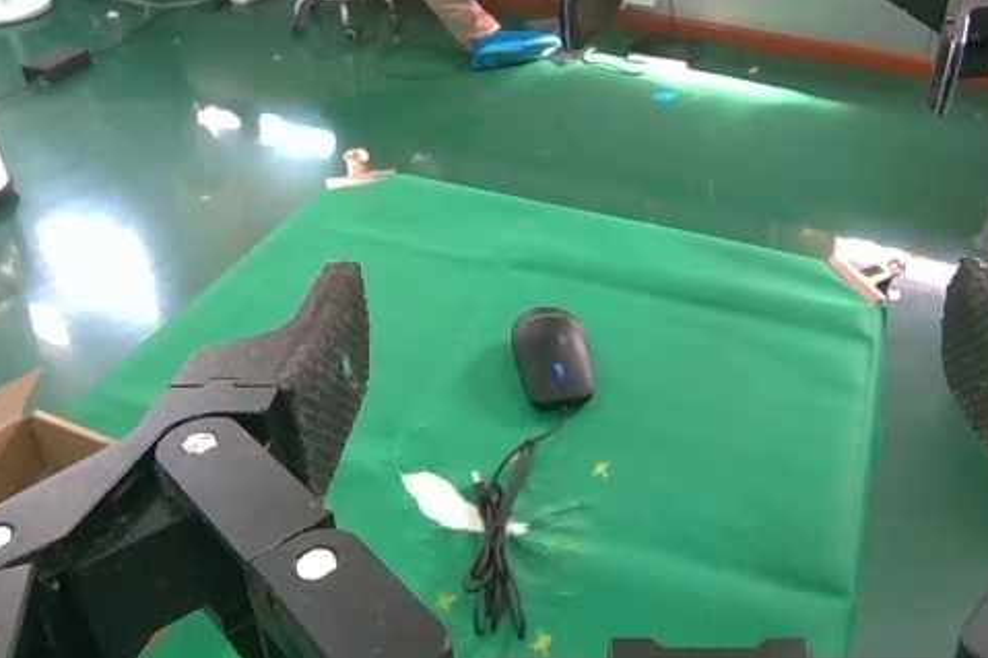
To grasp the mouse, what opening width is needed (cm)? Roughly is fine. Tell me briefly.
6 centimeters or so.
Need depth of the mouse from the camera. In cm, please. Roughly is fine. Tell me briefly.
74 centimeters from the camera.
